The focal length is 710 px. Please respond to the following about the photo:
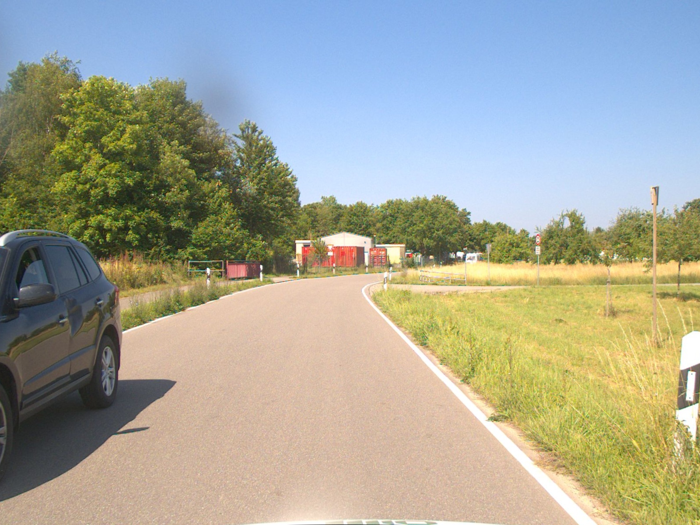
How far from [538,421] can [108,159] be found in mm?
41577

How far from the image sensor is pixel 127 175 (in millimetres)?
43718

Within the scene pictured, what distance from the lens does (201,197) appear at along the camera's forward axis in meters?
48.0

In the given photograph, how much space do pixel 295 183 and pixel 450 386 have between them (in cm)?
5544

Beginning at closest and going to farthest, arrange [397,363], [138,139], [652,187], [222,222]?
[397,363], [652,187], [138,139], [222,222]

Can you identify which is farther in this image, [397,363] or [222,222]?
[222,222]

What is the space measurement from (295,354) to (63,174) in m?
40.2

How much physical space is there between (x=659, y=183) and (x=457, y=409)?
1334cm

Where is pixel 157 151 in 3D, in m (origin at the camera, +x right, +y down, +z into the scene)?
(-14.24, -7.84, 52.00)

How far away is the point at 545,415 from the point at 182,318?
13.5 metres

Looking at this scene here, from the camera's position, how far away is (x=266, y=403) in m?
7.46

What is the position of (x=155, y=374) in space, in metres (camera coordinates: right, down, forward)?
(-2.56, 1.41, 9.30)

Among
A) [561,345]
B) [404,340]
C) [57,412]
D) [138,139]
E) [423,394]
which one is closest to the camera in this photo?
[57,412]

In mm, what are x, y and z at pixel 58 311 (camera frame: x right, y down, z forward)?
(-2503, 401, 6053)

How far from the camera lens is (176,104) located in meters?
53.7

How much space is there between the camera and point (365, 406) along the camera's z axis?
7.37 meters

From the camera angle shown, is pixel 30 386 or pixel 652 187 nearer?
pixel 30 386

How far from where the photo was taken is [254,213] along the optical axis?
6069 cm

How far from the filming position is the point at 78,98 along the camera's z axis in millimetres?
44136

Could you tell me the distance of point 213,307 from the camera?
2224 cm

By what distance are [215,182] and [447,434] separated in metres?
50.6

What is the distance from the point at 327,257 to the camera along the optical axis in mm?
77720
